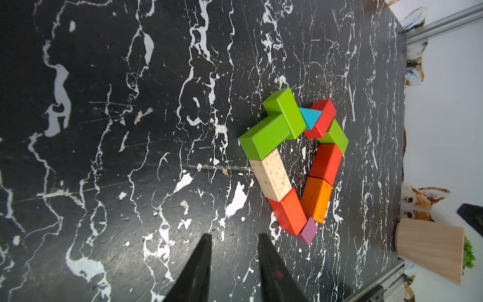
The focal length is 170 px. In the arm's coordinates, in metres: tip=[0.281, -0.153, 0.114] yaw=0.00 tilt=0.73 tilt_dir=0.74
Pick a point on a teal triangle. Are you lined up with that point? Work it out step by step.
Teal triangle: at (310, 117)
Where the gripper would land, going straight down: (183, 199)
Gap right in the picture ≈ 0.172 m
Gap up in the picture ≈ 0.091 m
Picture right, in the arm's axes = (cos(yaw), sin(yaw)) = (cos(0.00), sin(0.00)) = (1.000, 0.000)
Picture up, in the arm's axes = (-sin(yaw), cos(yaw)) = (0.000, 1.000)
Move = gap right × picture right + gap up × picture up = 0.172 × (1.000, 0.000) + 0.091 × (0.000, 1.000) = (0.172, 0.091) m
New position = tip + move = (0.281, -0.153) + (0.172, 0.091) = (0.453, -0.062) m
Distance to move = √(0.172² + 0.091²) = 0.195 m
Lined up (within 0.02 m)? 0.195 ≥ 0.02, so no
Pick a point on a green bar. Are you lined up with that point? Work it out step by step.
Green bar: at (283, 112)
Where the gripper would land, going straight down: (183, 199)
Gap right in the picture ≈ 0.118 m
Gap up in the picture ≈ 0.093 m
Picture right, in the arm's axes = (cos(yaw), sin(yaw)) = (cos(0.00), sin(0.00)) = (1.000, 0.000)
Picture up, in the arm's axes = (-sin(yaw), cos(yaw)) = (0.000, 1.000)
Move = gap right × picture right + gap up × picture up = 0.118 × (1.000, 0.000) + 0.093 × (0.000, 1.000) = (0.118, 0.093) m
New position = tip + move = (0.281, -0.153) + (0.118, 0.093) = (0.399, -0.060) m
Distance to move = √(0.118² + 0.093²) = 0.150 m
Lined up (within 0.02 m)? 0.150 ≥ 0.02, so no
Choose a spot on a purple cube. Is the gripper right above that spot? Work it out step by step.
Purple cube: at (308, 231)
Where the gripper would land, going straight down: (183, 199)
Gap right in the picture ≈ 0.169 m
Gap up in the picture ≈ -0.063 m
Picture right, in the arm's axes = (cos(yaw), sin(yaw)) = (cos(0.00), sin(0.00)) = (1.000, 0.000)
Picture up, in the arm's axes = (-sin(yaw), cos(yaw)) = (0.000, 1.000)
Move = gap right × picture right + gap up × picture up = 0.169 × (1.000, 0.000) + (-0.063) × (0.000, 1.000) = (0.169, -0.063) m
New position = tip + move = (0.281, -0.153) + (0.169, -0.063) = (0.450, -0.216) m
Distance to move = √(0.169² + (-0.063)²) = 0.180 m
Lined up (within 0.02 m)? 0.180 ≥ 0.02, so no
